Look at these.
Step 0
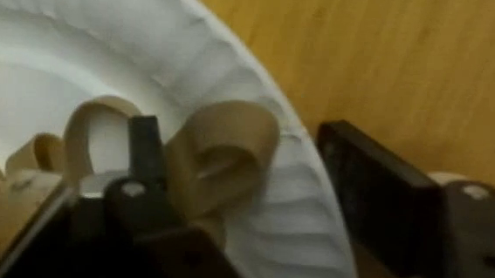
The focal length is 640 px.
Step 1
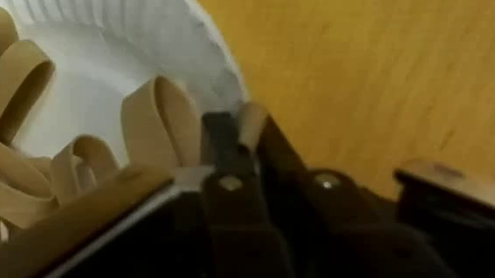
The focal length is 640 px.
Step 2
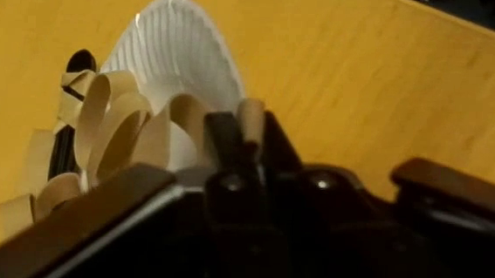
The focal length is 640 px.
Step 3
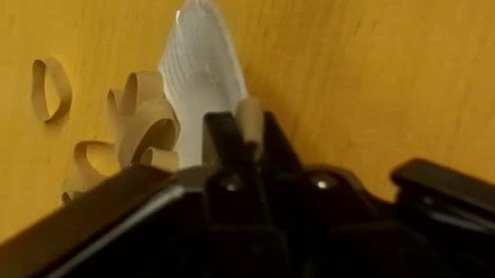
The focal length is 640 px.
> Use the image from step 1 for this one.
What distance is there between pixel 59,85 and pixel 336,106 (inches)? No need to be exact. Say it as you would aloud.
Three inches.
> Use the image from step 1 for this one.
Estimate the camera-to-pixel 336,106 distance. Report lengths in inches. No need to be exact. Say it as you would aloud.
Eight inches.
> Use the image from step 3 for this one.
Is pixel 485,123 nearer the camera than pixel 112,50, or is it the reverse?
Pixel 485,123.
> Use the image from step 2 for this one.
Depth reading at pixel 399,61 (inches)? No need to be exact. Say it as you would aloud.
Nine inches.
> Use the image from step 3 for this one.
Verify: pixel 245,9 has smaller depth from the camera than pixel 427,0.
No.
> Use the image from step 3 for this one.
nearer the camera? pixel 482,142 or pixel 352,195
Pixel 352,195.
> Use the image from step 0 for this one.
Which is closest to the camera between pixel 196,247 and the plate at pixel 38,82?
Pixel 196,247.
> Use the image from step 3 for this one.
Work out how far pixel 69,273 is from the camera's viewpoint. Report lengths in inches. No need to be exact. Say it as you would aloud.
Four inches.
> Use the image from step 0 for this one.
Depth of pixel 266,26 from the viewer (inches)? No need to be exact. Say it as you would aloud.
Seven inches.
